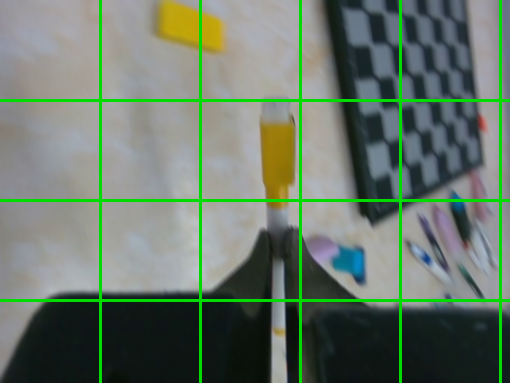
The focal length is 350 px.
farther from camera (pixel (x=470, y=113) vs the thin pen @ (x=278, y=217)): Pixel (x=470, y=113)
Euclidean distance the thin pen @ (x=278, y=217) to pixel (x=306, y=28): 27.8 centimeters
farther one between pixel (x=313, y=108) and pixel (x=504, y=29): Pixel (x=504, y=29)
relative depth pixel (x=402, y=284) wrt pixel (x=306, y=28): 9.9 centimeters
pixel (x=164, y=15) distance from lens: 25.2 centimeters
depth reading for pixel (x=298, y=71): 33.9 centimeters
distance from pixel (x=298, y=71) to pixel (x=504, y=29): 63.7 centimeters
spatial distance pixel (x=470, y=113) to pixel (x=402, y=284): 29.4 centimeters
